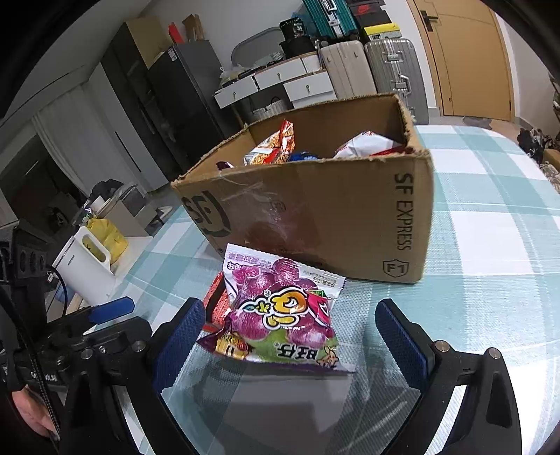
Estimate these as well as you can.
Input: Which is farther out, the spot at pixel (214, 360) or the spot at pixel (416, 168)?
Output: The spot at pixel (214, 360)
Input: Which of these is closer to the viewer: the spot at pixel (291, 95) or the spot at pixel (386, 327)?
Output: The spot at pixel (386, 327)
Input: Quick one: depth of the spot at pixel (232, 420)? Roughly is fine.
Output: About 111 mm
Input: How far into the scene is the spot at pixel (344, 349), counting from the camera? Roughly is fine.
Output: About 128 mm
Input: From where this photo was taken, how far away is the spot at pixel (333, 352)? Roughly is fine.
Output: About 112 mm
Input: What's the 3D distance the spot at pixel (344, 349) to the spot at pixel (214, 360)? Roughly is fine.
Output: About 106 mm
